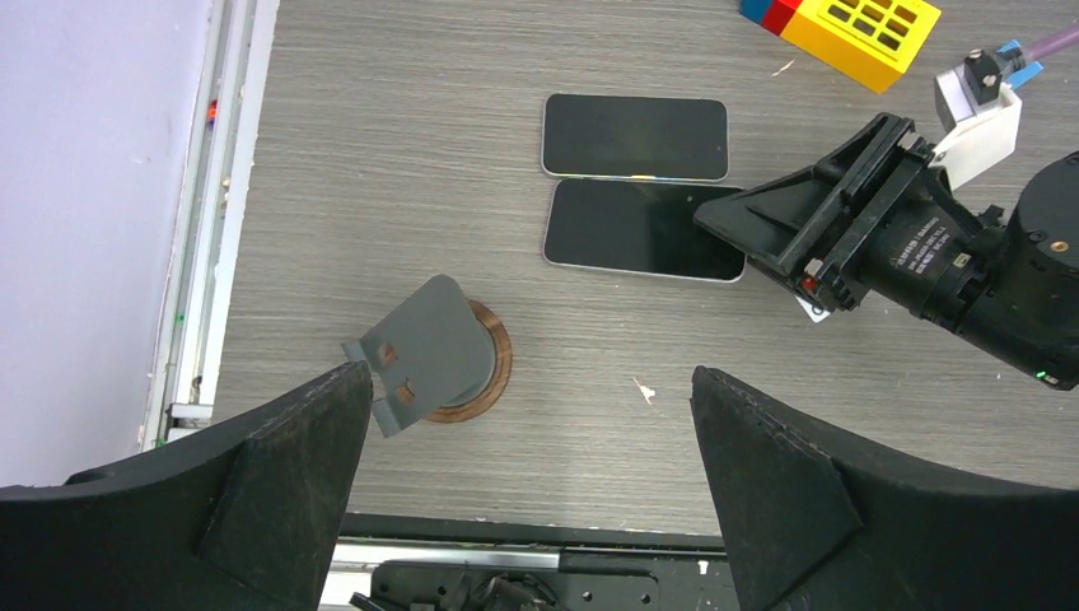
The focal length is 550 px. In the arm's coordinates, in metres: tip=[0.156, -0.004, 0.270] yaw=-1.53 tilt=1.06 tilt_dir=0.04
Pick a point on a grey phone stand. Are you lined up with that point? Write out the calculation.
Grey phone stand: at (433, 349)
Spot straight below the gripper: (530, 398)
Error right in the picture ~ -0.059 m
Error up in the picture ~ 0.027 m
Picture right, in the arm's axes = (cos(yaw), sin(yaw)) = (cos(-1.53), sin(-1.53)) = (0.041, -0.999)
Picture up, in the arm's axes = (-sin(yaw), cos(yaw)) = (0.999, 0.041)
Move = error right * picture right + error up * picture up = -0.059 * (0.041, -0.999) + 0.027 * (0.999, 0.041) = (0.025, 0.060) m
Target = tip + move = (0.156, -0.004) + (0.025, 0.060) = (0.181, 0.056) m
Length of the move = sqrt(0.025**2 + 0.060**2) = 0.065 m
Lined up (within 0.02 m)? 0.065 >= 0.02, so no
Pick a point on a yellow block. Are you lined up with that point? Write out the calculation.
Yellow block: at (878, 32)
Spot straight below the gripper: (530, 398)
Error right in the picture ~ 0.271 m
Error up in the picture ~ 0.279 m
Picture right, in the arm's axes = (cos(yaw), sin(yaw)) = (cos(-1.53), sin(-1.53)) = (0.041, -0.999)
Picture up, in the arm's axes = (-sin(yaw), cos(yaw)) = (0.999, 0.041)
Move = error right * picture right + error up * picture up = 0.271 * (0.041, -0.999) + 0.279 * (0.999, 0.041) = (0.290, -0.259) m
Target = tip + move = (0.156, -0.004) + (0.290, -0.259) = (0.446, -0.263) m
Length of the move = sqrt(0.290**2 + (-0.259)**2) = 0.389 m
Lined up (within 0.02 m)? 0.389 >= 0.02, so no
